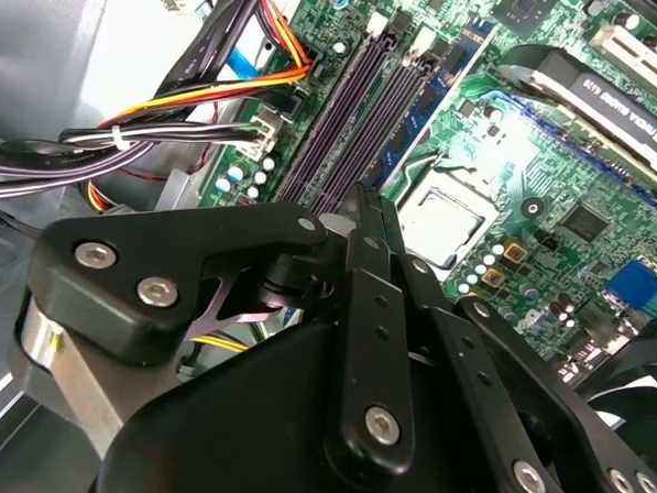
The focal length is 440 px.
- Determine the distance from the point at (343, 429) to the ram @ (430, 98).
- 18.2cm
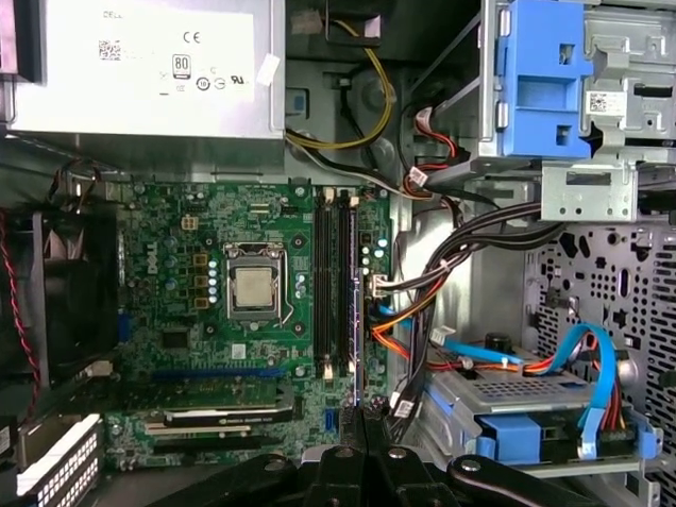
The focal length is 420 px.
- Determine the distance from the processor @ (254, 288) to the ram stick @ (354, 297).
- 8.5cm
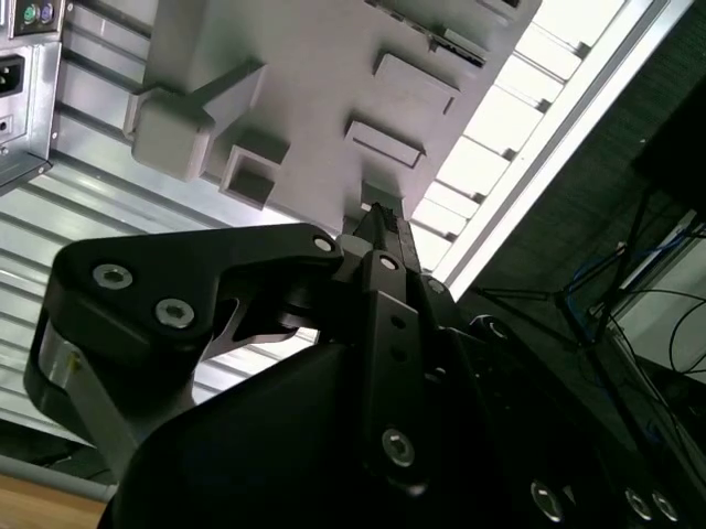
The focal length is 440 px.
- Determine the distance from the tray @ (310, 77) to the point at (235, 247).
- 23.1cm
